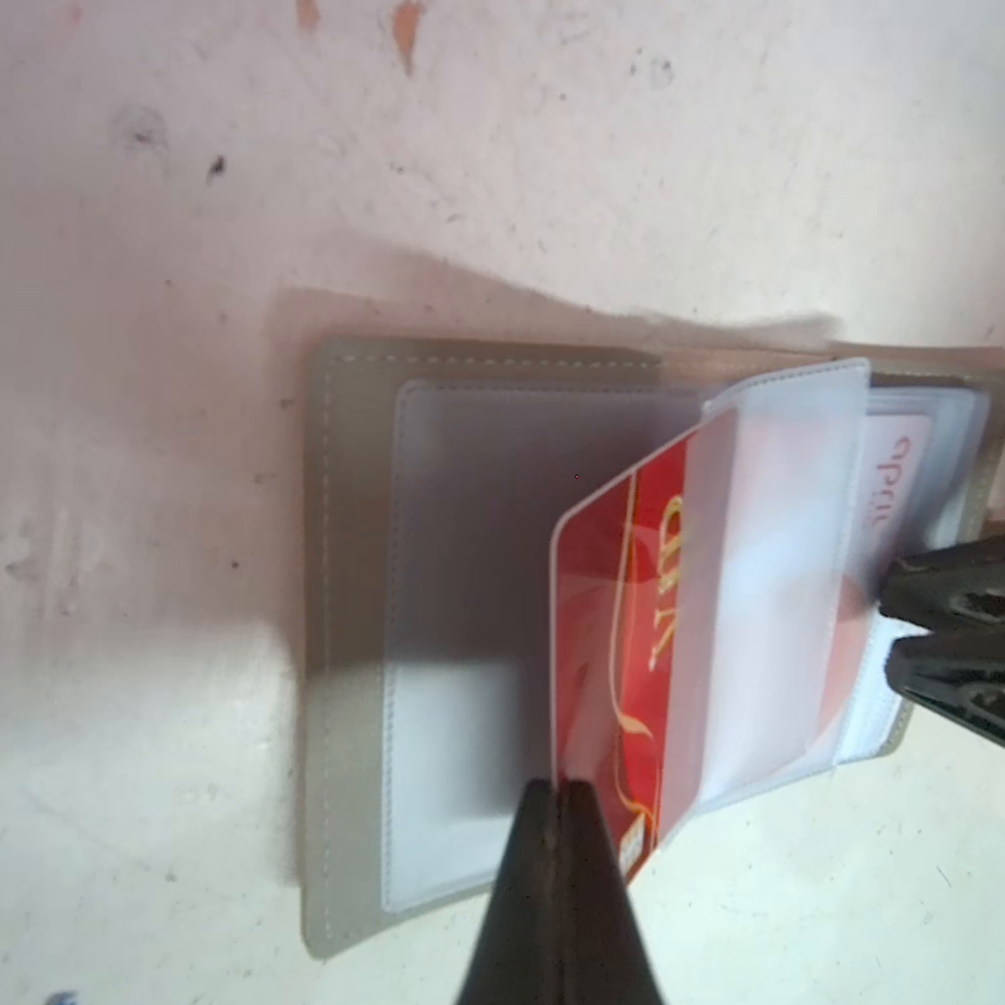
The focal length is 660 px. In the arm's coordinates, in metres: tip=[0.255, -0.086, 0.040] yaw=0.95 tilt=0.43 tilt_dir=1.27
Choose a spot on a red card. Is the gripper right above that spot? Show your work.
Red card: at (613, 634)
Spot straight below the gripper: (480, 694)
Error right in the picture ~ 0.019 m
Error up in the picture ~ 0.017 m
Picture right, in the arm's axes = (cos(yaw), sin(yaw)) = (cos(0.95), sin(0.95)) = (0.582, 0.813)
Picture up, in the arm's axes = (-sin(yaw), cos(yaw)) = (-0.813, 0.582)
Move = error right * picture right + error up * picture up = 0.019 * (0.582, 0.813) + 0.017 * (-0.813, 0.582) = (-0.003, 0.025) m
New position = tip + move = (0.255, -0.086) + (-0.003, 0.025) = (0.252, -0.061) m
Distance to move = sqrt((-0.003)**2 + 0.025**2) = 0.025 m
Lined up (within 0.02 m)? 0.025 >= 0.02, so no
